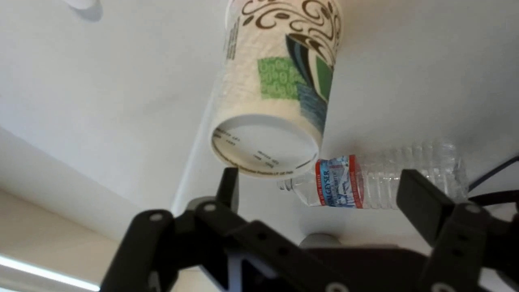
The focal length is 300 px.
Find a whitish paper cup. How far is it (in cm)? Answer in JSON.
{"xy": [284, 31], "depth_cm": 16.1}
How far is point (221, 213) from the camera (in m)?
0.112
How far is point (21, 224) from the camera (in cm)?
59.3
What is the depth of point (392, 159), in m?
0.314
